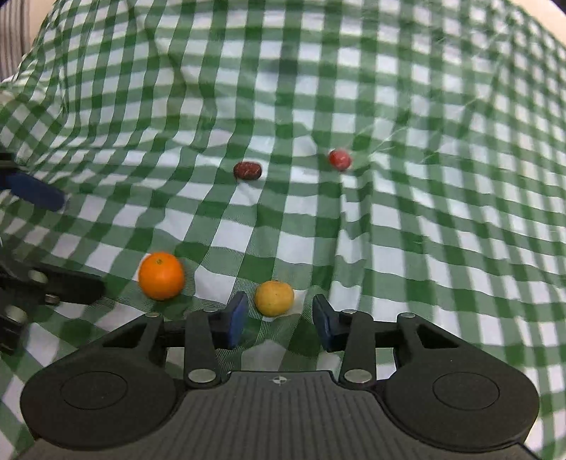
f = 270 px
Measured across, the yellowish fruit near (x=274, y=296) comes to three centimetres.
In the comparison between the orange fruit near (x=162, y=275) and the green checked cloth, the closer to the camera is the orange fruit.
Measured from the camera, the yellowish fruit near (x=274, y=296) is eighteen centimetres away.
